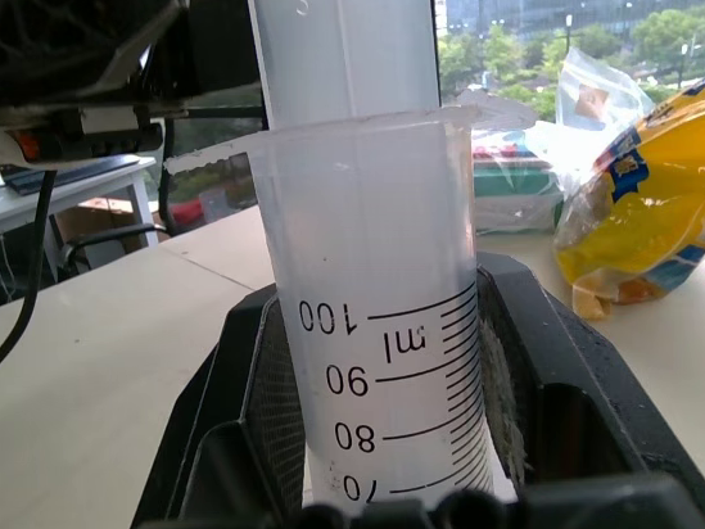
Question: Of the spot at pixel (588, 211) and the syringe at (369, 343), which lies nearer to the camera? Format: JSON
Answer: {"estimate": "syringe at (369, 343)"}

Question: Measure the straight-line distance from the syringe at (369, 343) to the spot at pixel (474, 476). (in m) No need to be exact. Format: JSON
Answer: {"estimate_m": 0.03}

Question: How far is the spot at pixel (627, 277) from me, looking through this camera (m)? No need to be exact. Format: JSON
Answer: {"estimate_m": 0.38}

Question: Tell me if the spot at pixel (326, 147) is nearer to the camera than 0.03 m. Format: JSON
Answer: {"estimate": false}

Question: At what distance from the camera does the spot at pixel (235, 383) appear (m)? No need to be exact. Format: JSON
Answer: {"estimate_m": 0.07}

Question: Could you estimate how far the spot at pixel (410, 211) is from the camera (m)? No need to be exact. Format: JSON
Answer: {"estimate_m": 0.07}

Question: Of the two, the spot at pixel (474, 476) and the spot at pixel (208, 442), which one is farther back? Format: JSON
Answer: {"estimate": "spot at pixel (474, 476)"}

